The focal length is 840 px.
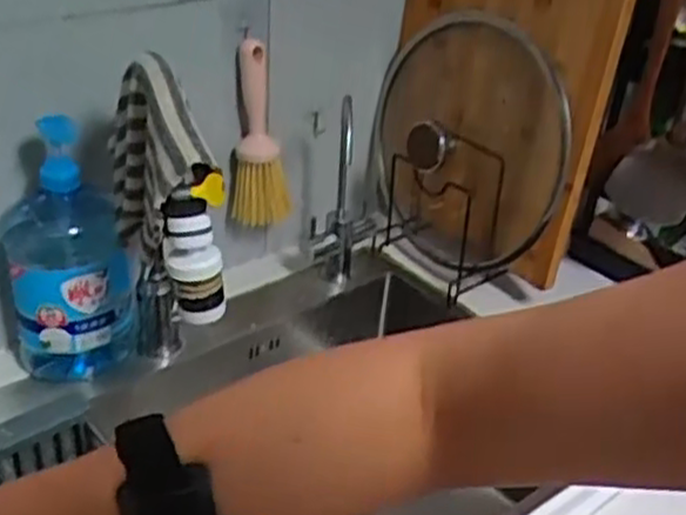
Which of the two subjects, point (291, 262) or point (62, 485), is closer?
point (62, 485)

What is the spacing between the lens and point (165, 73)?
0.662 meters

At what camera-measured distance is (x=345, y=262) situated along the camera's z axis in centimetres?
105.9

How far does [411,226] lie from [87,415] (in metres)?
0.487

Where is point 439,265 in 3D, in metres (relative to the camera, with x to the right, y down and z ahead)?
(0.123, 0.010, 1.061)

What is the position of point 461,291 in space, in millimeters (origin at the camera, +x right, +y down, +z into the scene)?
(147, 42, 1044)

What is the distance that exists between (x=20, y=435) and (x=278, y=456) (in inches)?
22.68

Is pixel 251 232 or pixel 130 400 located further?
pixel 251 232

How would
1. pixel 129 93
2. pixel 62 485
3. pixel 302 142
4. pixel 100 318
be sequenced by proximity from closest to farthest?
pixel 62 485, pixel 129 93, pixel 100 318, pixel 302 142

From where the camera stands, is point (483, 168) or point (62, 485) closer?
point (62, 485)

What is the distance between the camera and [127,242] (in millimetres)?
813

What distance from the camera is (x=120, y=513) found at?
33.5cm

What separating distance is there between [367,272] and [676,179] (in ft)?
1.299

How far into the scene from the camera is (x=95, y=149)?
3.053 ft

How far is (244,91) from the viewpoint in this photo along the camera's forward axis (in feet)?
3.133

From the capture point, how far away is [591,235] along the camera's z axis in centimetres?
111.0

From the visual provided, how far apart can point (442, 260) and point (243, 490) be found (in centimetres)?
73.4

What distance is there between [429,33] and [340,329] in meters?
0.394

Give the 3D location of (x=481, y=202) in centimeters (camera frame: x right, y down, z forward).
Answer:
(17.0, -6.7, 103.2)

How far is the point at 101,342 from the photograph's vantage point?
87.2 cm

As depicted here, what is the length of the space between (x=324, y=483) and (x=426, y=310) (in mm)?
722

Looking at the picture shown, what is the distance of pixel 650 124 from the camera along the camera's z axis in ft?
3.406

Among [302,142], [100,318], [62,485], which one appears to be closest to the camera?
[62,485]
